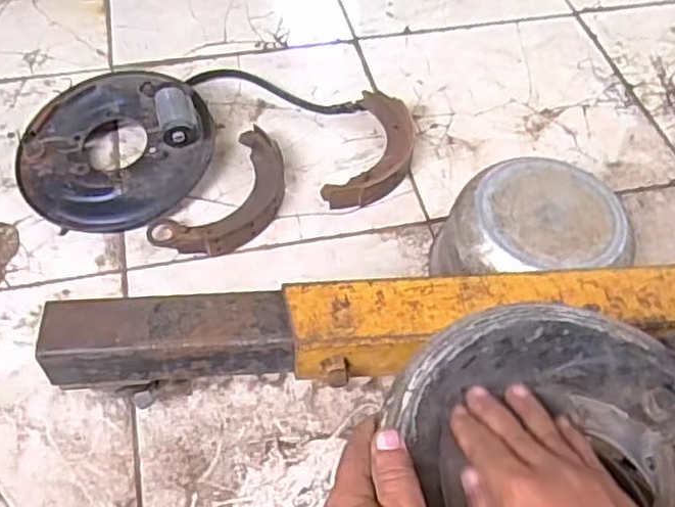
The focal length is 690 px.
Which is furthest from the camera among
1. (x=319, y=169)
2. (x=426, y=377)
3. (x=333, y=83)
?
(x=333, y=83)

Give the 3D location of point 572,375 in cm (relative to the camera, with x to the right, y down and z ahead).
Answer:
(16.8, 8.7, 50.2)

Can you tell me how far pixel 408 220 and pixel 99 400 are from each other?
0.450 m

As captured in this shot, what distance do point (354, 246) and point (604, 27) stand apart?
64.0cm

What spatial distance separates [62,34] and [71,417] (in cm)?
66.6

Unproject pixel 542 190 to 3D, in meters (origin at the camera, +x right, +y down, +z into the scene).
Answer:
(0.237, -0.073, 0.810)

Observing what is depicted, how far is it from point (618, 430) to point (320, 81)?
0.759 meters

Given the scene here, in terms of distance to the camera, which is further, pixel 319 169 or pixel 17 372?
pixel 319 169

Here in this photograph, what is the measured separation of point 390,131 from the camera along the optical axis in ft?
3.293

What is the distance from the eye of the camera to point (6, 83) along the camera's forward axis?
3.426ft

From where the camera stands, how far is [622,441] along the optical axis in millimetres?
463

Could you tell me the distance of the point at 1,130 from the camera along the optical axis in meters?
0.988

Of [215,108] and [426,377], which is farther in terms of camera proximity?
[215,108]

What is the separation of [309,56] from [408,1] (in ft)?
0.737

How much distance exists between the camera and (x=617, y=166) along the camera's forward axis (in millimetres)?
1012

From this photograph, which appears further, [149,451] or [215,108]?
[215,108]

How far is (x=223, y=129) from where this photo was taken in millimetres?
1012

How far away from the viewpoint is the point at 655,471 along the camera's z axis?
0.444 meters

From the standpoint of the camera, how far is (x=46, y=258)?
87.1cm

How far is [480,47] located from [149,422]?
0.789 meters

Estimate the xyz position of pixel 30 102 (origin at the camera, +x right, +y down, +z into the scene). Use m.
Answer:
(-0.457, -0.224, 1.018)

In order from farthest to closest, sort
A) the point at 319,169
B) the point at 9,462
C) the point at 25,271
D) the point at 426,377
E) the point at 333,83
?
the point at 333,83 > the point at 319,169 > the point at 25,271 > the point at 9,462 > the point at 426,377

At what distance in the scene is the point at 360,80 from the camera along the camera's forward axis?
3.568ft
